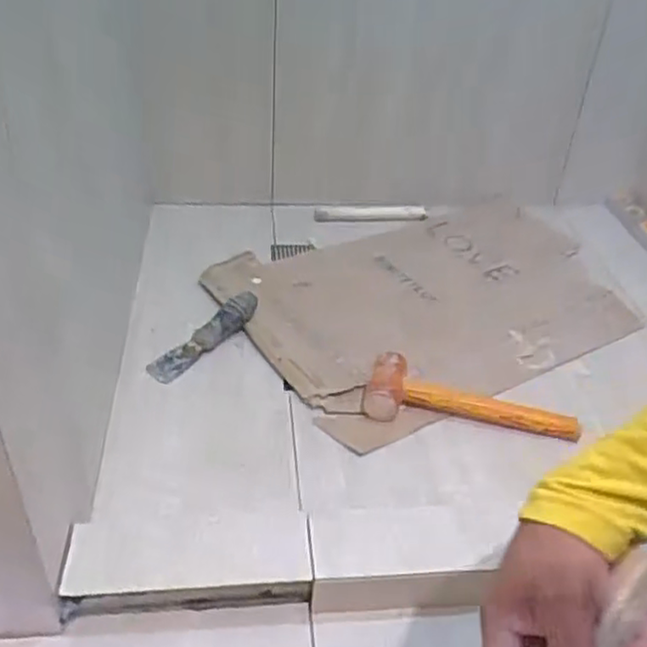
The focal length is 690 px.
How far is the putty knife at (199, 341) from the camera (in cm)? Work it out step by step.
Edges: (154, 379), (257, 297)
True size across the line of sight ~ 19.3 cm
Apparent size = sqrt((257 - 154)**2 + (379 - 297)**2) = 132 px
Depth = focal length * true size / apparent size = 690 * 19.3 / 132 = 100.9 cm
